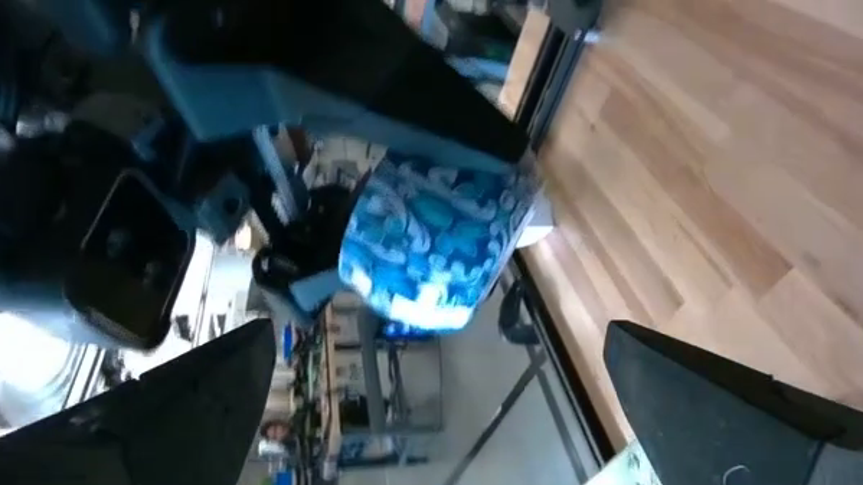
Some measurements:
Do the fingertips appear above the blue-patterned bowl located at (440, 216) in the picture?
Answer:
No
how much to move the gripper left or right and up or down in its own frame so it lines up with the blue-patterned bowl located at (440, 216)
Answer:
Left 0.4 centimeters, up 2.8 centimeters
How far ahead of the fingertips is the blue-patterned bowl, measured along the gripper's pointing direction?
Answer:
1.2 centimeters
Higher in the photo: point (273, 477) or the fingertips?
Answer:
The fingertips
